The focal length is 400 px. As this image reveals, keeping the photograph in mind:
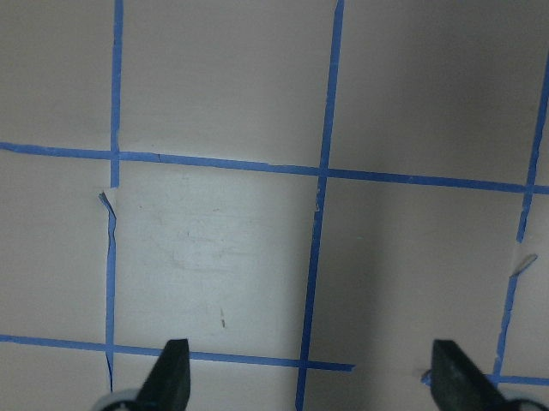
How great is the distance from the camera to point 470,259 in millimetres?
478

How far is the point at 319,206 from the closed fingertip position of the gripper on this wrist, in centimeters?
31.8

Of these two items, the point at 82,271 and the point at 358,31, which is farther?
the point at 82,271

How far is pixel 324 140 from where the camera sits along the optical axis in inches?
18.09

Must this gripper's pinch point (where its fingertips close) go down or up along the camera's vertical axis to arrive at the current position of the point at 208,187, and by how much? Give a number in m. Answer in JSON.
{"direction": "up", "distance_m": 0.080}

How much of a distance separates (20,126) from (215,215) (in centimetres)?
24.7

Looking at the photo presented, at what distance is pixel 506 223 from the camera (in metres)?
0.47

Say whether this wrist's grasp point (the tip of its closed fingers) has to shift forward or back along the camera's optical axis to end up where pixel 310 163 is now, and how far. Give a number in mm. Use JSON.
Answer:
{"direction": "forward", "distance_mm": 303}

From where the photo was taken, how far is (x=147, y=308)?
0.49 metres

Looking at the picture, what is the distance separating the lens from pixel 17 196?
0.47 m

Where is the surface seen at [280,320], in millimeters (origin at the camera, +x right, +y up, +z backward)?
(4, -141, -491)

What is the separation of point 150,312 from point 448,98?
43.5 centimetres

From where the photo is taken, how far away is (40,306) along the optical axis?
0.49 m

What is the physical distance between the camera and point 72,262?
482 mm

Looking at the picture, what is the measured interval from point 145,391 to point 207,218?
36.7 cm

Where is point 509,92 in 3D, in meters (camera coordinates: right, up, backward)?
(0.263, 0.130, -0.450)

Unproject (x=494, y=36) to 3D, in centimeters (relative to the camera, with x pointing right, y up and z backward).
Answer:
(24.2, 19.1, -44.1)

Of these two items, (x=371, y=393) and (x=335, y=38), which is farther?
(x=371, y=393)

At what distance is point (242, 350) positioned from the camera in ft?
1.63

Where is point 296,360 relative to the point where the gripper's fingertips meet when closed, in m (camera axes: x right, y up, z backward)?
(0.012, -0.136, -0.339)

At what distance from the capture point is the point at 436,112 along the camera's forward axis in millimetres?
454

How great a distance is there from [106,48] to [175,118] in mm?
108

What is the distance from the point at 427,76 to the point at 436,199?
0.14 m

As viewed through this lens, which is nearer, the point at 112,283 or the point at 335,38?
the point at 335,38

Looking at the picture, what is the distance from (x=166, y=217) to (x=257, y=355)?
8.09 inches
